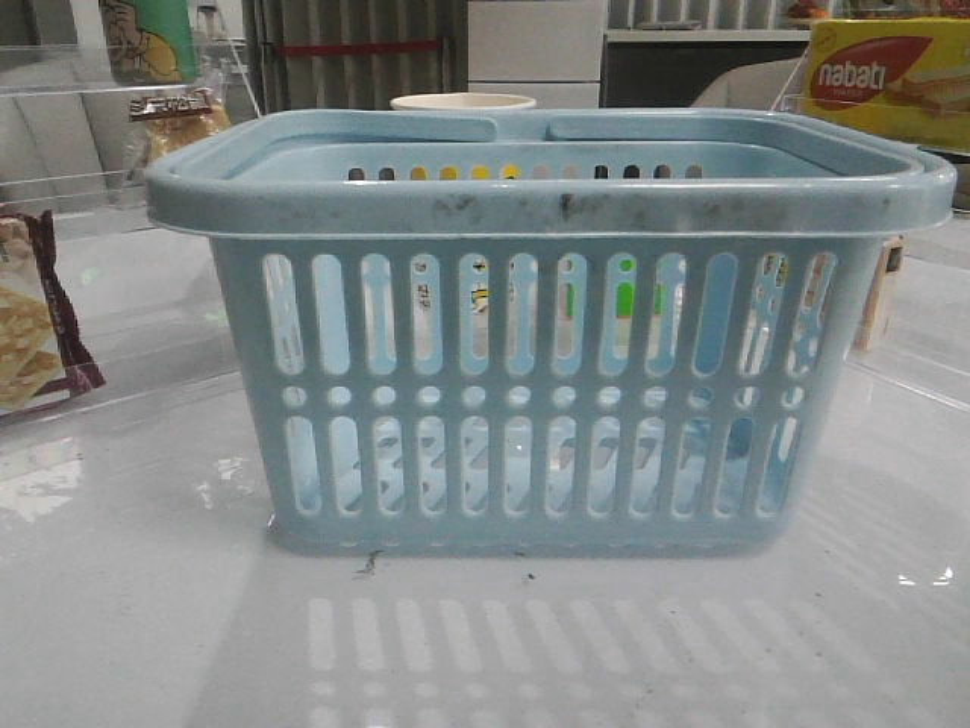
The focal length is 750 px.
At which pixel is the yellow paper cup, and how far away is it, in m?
(450, 102), 0.681 m
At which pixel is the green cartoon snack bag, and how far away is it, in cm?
(147, 41), 58.9 cm
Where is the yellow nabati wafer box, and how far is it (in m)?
(907, 79), 0.581 m
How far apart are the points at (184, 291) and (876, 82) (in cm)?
63.3
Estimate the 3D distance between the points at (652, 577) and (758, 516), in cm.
5.7
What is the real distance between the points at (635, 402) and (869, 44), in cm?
46.4
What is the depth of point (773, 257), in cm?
28.5
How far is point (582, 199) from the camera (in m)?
0.257
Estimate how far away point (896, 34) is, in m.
0.580
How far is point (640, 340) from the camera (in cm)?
30.0
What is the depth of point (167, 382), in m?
0.531
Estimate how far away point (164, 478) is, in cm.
42.1
